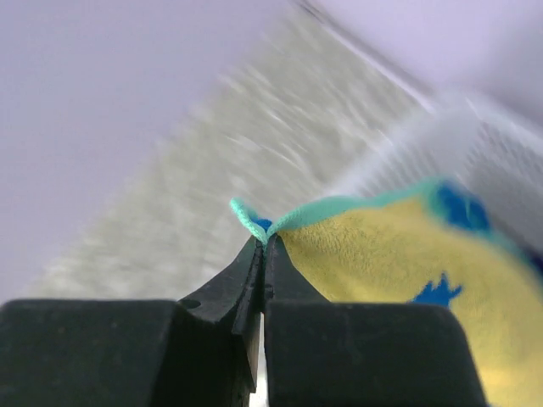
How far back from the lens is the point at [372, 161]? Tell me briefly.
Close to 32.4 cm.
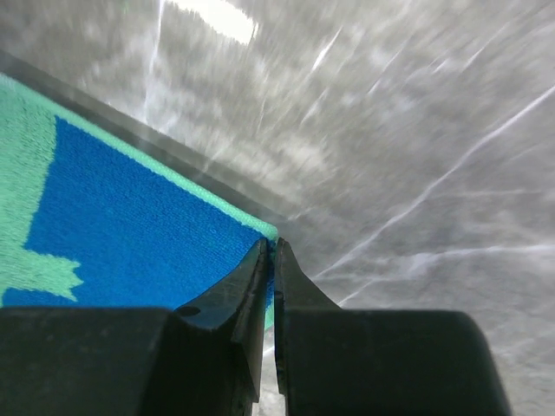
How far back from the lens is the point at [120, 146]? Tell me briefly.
Close to 14.8 cm.
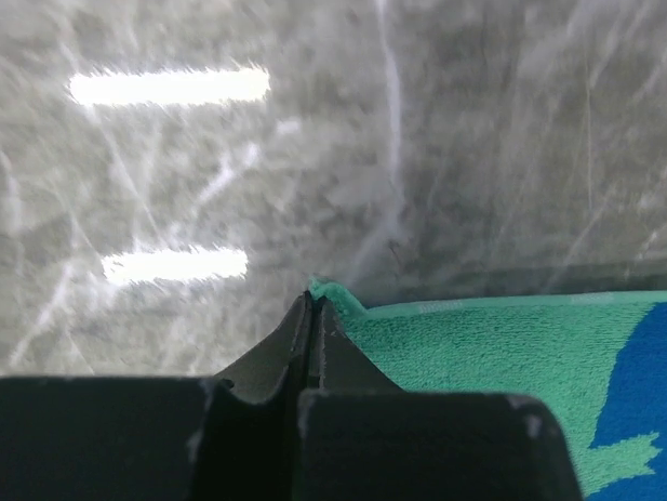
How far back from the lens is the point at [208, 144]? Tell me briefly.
Close to 13.2 cm.
